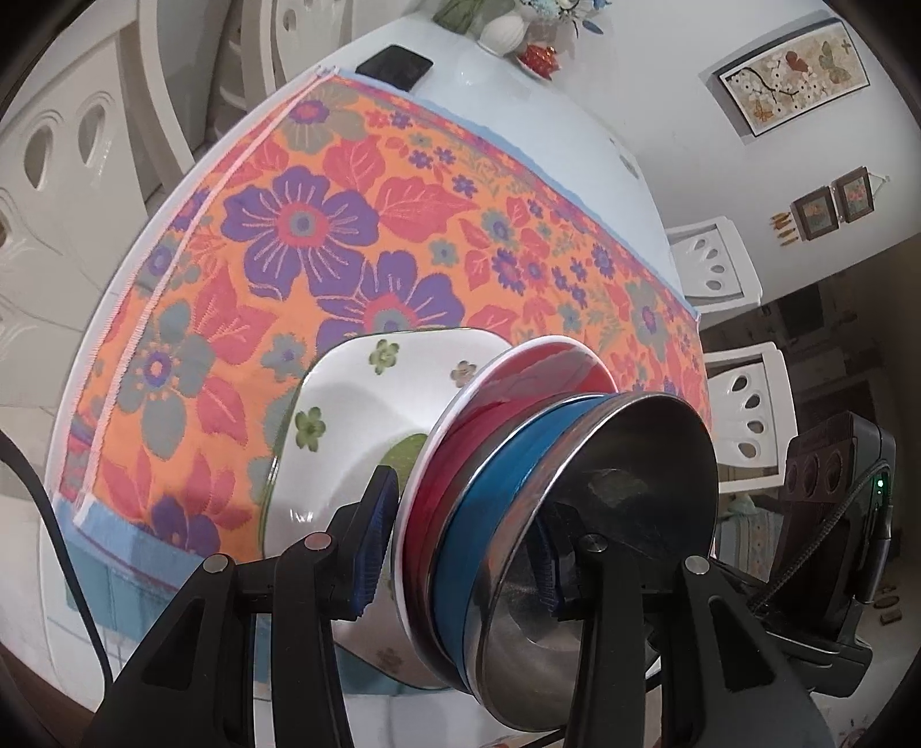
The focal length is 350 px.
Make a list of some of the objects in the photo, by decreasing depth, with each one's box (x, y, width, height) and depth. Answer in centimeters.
- white plastic chair: [667, 217, 95, 97], 78.9 cm
- floral tablecloth: [56, 72, 654, 517], 23.6 cm

